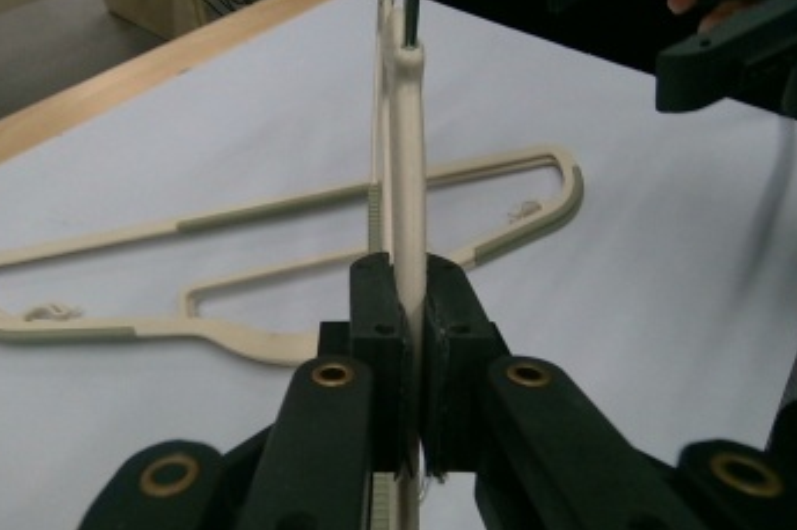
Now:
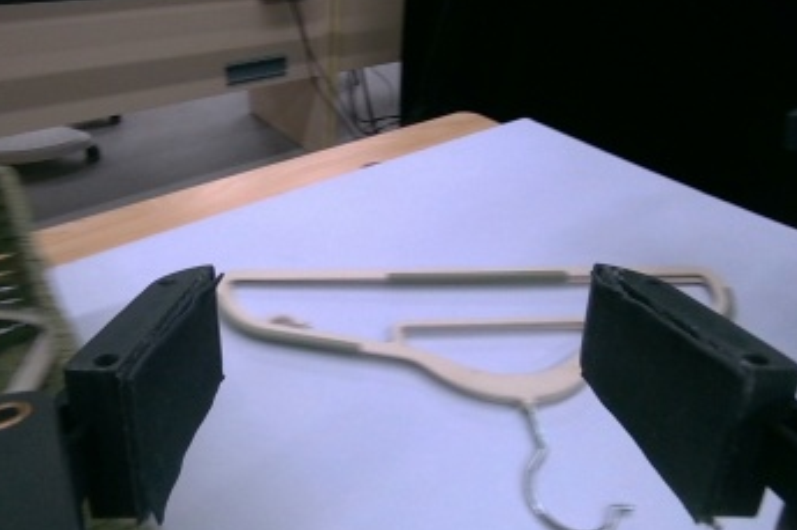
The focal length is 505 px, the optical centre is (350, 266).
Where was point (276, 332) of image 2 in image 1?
[31, 331]
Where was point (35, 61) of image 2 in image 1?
out of view
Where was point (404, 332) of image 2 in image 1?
[192, 298]
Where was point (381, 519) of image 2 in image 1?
out of view
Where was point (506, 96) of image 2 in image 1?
out of view
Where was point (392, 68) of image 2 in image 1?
out of view
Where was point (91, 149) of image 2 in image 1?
out of view
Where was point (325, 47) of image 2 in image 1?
out of view
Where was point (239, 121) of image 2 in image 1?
[98, 23]
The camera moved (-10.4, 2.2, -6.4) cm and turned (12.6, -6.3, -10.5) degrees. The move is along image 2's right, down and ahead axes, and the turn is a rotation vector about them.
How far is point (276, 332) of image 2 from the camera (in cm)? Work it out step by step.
In image 1: (31, 331)
Lens distortion: small
Without the rotation = (31, 331) rotated by (-12.6, 6.3, 10.5) degrees = (77, 386)
Shift in x = 77 − 276 = -199 px
Pixels from centre = 77 − 350 = -273 px
Depth = (focal length × move right − pixels from centre × move ahead) ÷ shift = (505 × (-10.4) − (-273) × (-6.4)) ÷ (-199) = (-5252 − 1747.2) ÷ (-199) = -6999.2 ÷ (-199) = 35.2 cm
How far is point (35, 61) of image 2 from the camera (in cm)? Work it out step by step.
In image 1: out of view, so can't triangulate
Depth ≈ 120.1 cm
